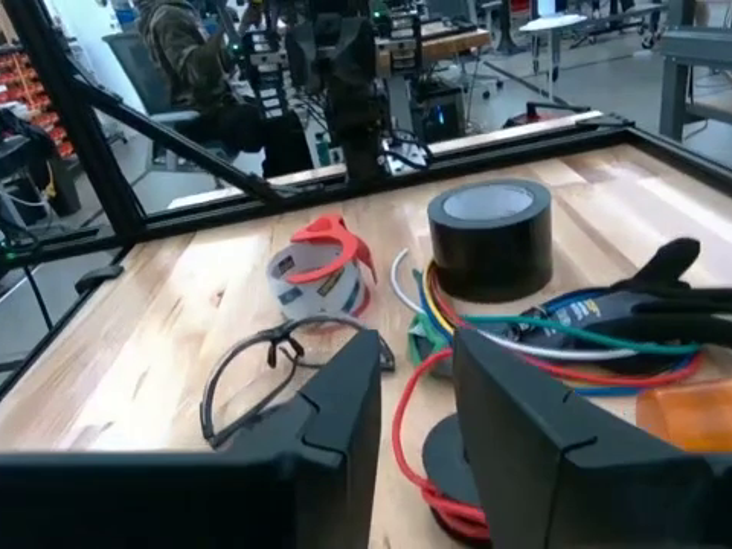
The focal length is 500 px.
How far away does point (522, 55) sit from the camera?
5.156 m

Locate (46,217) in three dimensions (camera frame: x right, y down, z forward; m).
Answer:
(-2.207, -0.396, 3.366)

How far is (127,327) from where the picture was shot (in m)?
0.517

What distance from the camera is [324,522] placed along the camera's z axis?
49 millimetres

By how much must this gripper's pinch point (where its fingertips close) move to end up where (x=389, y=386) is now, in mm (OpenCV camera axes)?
(7, 64, 250)

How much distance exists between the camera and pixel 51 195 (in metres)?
3.440

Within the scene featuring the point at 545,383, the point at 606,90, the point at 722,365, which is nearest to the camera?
the point at 545,383

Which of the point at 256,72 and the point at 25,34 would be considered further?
the point at 25,34

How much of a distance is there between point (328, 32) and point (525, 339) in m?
0.359

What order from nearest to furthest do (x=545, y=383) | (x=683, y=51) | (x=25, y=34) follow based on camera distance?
(x=545, y=383) < (x=25, y=34) < (x=683, y=51)

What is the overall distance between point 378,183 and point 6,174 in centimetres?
60.6

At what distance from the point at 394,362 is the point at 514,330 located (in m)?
0.092

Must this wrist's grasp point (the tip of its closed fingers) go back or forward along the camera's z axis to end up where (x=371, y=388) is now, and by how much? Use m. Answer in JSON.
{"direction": "back", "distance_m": 0.031}

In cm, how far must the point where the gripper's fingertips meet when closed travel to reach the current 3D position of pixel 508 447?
3.7

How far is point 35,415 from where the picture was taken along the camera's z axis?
0.413m

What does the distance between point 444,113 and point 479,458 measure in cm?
275.1

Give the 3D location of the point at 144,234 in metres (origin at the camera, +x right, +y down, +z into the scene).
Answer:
(-0.329, -0.060, 0.727)

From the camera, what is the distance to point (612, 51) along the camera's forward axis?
4833mm

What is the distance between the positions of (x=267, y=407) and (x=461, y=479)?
169mm

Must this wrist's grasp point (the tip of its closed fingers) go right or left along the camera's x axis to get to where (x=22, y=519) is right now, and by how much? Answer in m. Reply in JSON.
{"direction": "left", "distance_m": 0.035}

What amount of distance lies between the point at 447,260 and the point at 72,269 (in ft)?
1.932

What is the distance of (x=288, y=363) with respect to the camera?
399 mm

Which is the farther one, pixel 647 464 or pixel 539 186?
pixel 539 186

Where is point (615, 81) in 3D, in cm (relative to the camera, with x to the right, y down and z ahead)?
(198.2, -153.2, 385.9)

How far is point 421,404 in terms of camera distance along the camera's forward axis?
1.103 ft

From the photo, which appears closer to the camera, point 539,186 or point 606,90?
point 539,186

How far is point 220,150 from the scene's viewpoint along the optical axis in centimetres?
251.1
